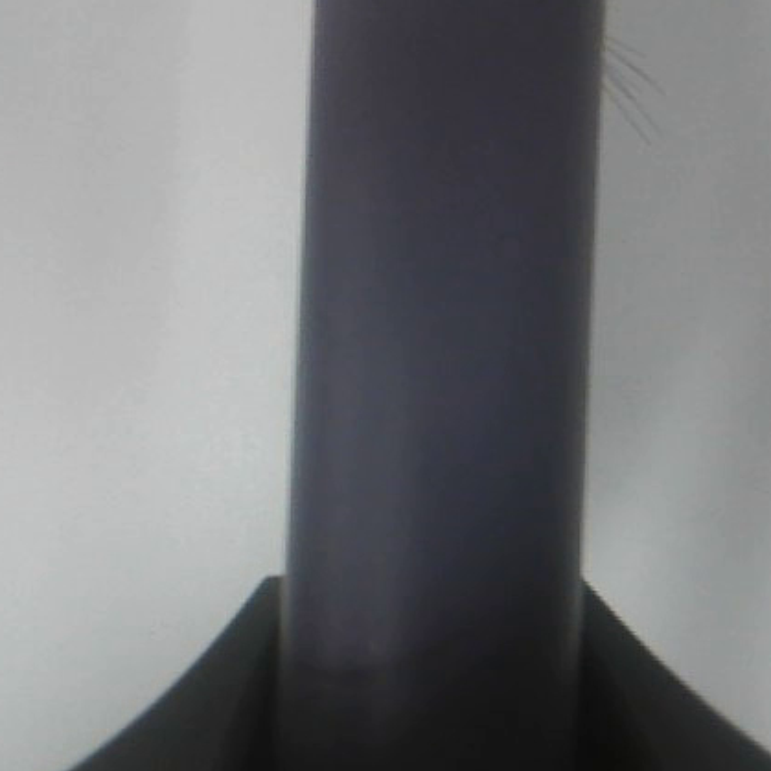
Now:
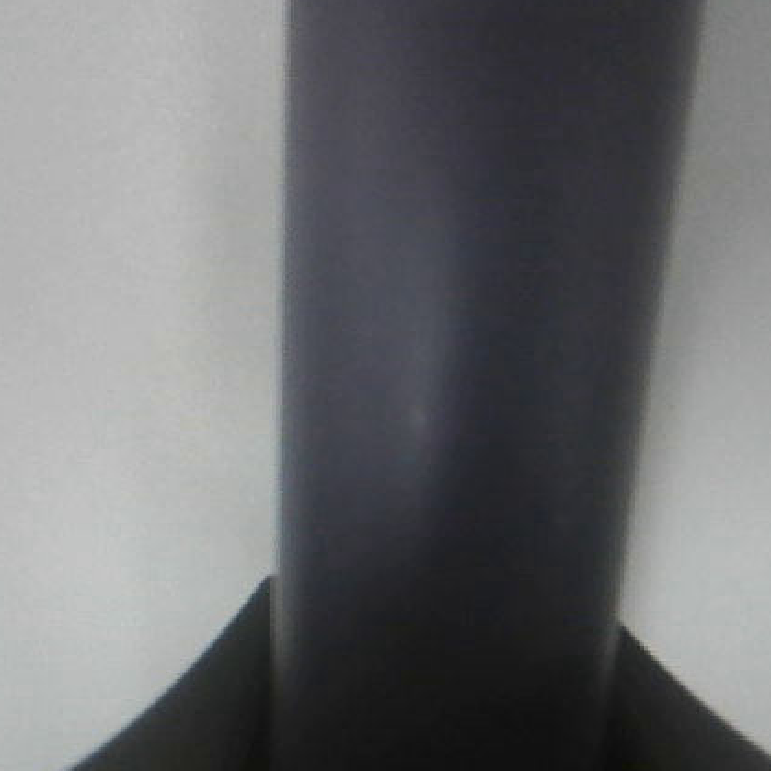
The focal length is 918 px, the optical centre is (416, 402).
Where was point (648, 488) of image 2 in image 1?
[601, 307]
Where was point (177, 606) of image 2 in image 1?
[271, 368]
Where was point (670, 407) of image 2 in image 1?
[619, 247]
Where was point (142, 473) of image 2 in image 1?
[266, 262]
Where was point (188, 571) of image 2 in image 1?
[283, 341]
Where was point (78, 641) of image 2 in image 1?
[198, 389]
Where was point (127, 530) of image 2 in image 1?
[248, 304]
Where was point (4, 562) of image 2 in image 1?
[163, 320]
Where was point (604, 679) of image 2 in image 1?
on the gripper
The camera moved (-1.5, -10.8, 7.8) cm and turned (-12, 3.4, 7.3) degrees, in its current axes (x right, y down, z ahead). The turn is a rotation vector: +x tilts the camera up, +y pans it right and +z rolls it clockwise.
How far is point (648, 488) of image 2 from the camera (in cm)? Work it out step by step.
Same point in image 1: (601, 307)
Lens distortion: small
Without the rotation = (601, 307) rotated by (12, -3.4, -7.3) degrees = (526, 87)
Disparity in y = 87 − 488 = -401 px
Pixels from centre = 87 − 402 = -315 px
Depth = (focal length × move down − pixels from centre × move ahead) / disparity = (918 × (-10.8) − (-315) × 7.8) / (-401) = (-9914.4 − (-2457)) / (-401) = -7457.4 / (-401) = 18.6 cm
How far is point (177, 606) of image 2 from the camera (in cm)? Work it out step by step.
Same point in image 1: (271, 368)
Lens distortion: small
Without the rotation = (271, 368) rotated by (12, -3.4, -7.3) degrees = (194, 193)
Disparity in y = 193 − 606 = -413 px
Pixels from centre = 193 − 402 = -209 px
Depth = (focal length × move down − pixels from centre × move ahead) / disparity = (918 × (-10.8) − (-209) × 7.8) / (-413) = (-9914.4 − (-1630.2)) / (-413) = -8284.2 / (-413) = 20.1 cm
